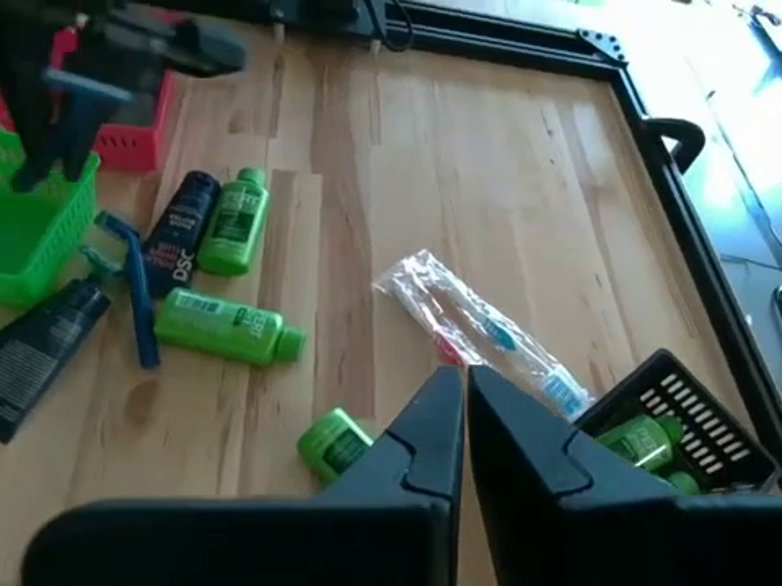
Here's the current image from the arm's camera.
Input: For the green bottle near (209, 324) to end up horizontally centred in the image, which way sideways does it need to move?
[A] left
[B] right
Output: [B] right
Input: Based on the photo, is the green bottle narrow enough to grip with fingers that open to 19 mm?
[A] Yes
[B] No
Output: [B] No
